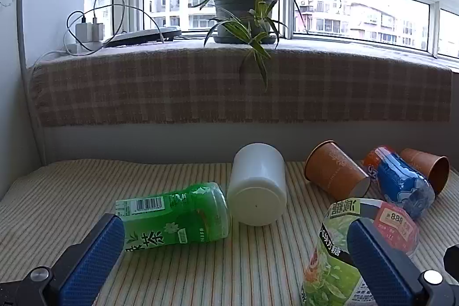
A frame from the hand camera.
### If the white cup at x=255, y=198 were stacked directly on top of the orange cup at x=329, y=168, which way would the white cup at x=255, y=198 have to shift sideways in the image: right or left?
right

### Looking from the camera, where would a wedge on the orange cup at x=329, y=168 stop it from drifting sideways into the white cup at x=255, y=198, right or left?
left

